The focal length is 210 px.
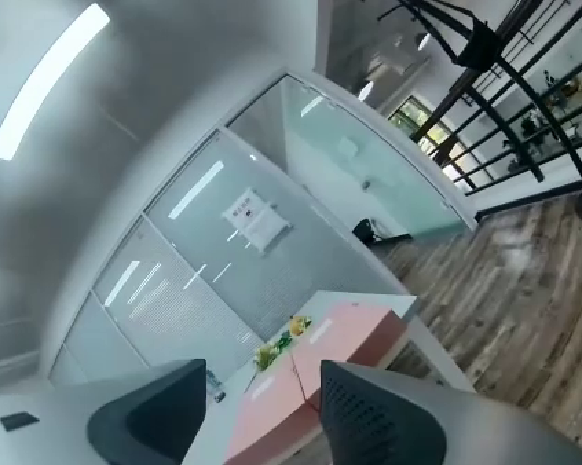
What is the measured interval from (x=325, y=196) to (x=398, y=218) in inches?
55.65

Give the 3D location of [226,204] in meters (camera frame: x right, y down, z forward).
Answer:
(-0.548, -0.251, 1.723)

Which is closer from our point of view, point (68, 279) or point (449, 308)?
point (449, 308)

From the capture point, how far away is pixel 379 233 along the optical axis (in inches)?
132.69

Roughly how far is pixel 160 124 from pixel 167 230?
1173mm

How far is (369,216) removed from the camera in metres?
3.193

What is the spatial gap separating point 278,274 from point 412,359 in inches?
46.63

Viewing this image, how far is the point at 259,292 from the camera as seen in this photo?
1623 millimetres

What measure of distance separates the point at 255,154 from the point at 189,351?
1872 mm

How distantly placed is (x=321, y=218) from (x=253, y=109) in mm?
1279

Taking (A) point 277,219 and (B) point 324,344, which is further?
(A) point 277,219

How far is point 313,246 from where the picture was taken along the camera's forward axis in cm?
168.2

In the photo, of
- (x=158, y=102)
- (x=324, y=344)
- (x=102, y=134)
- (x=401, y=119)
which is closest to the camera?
(x=324, y=344)

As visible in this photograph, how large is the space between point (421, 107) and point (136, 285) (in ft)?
21.503

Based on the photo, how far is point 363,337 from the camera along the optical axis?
369 mm

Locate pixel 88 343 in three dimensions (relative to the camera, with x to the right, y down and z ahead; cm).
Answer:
(-234.3, 125.4, 151.5)

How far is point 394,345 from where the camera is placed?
371mm

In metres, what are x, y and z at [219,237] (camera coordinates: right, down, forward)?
(-0.602, 0.034, 1.684)

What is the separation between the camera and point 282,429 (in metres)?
0.296

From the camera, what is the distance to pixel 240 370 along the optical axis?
45.46 inches

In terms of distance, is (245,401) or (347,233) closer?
(245,401)

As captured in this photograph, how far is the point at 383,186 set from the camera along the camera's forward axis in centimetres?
236.0

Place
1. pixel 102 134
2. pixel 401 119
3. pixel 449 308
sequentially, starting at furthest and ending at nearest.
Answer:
pixel 401 119, pixel 102 134, pixel 449 308
